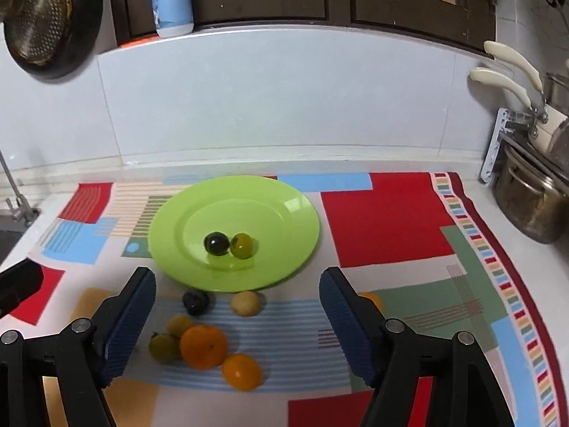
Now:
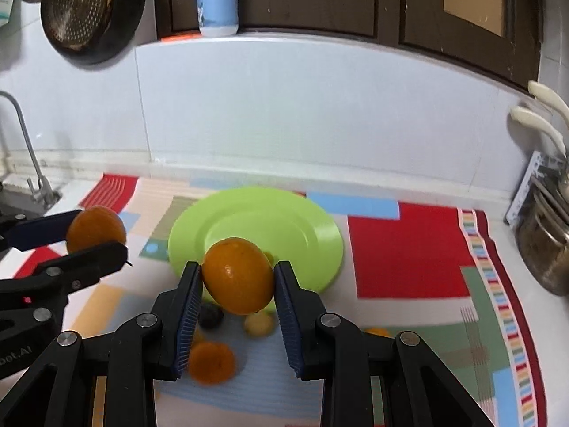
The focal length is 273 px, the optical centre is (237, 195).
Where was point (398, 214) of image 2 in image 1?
[371, 184]
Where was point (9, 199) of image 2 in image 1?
out of view
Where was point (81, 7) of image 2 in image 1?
[42, 22]
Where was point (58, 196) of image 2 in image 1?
[37, 212]
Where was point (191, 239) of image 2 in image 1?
[169, 234]
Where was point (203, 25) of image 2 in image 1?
[160, 27]
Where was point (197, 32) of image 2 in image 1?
[155, 34]
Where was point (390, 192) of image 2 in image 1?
[360, 164]
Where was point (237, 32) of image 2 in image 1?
[193, 30]
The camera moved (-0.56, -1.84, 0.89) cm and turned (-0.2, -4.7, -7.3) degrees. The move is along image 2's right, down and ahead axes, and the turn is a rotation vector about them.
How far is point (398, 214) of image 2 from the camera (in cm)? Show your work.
Match in image 1: (371, 184)
Lens distortion: too large to triangulate
Estimated depth ≈ 37.5 cm
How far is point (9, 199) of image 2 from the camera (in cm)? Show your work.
Match in image 1: out of view, so can't triangulate
Estimated depth ≈ 48.7 cm
